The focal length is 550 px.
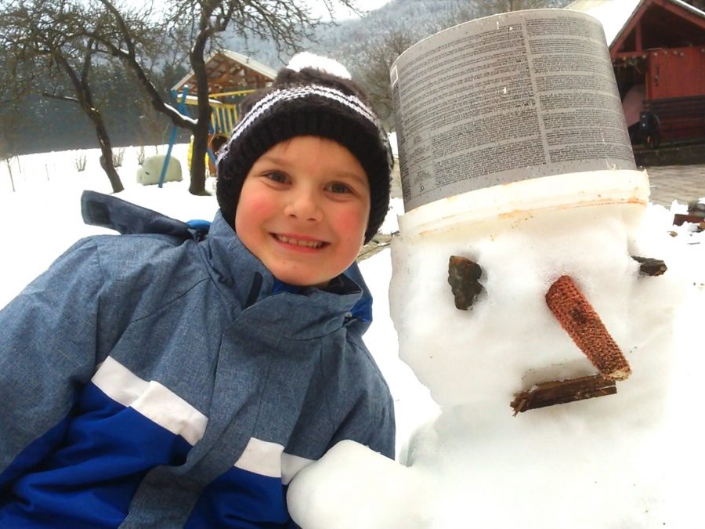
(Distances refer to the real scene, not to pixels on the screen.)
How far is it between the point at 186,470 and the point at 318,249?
539 millimetres

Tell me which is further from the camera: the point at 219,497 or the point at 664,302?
the point at 219,497

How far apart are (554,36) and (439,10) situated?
48448 millimetres

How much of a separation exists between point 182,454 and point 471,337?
66 centimetres

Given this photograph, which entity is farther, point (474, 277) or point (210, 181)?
point (210, 181)

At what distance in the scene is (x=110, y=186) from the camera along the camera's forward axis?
15.5 meters

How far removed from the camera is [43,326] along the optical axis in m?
1.13

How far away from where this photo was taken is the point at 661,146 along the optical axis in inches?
472

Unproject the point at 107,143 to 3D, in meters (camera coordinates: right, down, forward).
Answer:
(-5.46, -2.70, 12.53)

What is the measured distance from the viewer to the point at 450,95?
1078 mm

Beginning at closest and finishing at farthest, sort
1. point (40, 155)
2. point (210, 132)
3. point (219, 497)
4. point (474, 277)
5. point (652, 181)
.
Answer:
point (474, 277)
point (219, 497)
point (652, 181)
point (210, 132)
point (40, 155)

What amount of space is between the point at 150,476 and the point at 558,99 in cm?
110

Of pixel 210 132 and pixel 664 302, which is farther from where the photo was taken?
pixel 210 132

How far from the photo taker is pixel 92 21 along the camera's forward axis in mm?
11417

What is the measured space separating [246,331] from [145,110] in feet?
71.0

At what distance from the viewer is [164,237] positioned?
1.42 m

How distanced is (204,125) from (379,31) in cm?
2380

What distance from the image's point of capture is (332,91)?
134cm

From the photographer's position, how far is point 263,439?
3.87ft

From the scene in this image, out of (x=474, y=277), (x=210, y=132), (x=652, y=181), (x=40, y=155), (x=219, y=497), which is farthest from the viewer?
(x=40, y=155)

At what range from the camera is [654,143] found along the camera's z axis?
39.8ft

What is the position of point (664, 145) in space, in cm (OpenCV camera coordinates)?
(696, -265, 1201)

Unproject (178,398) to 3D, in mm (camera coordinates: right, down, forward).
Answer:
(-355, 273, 1139)
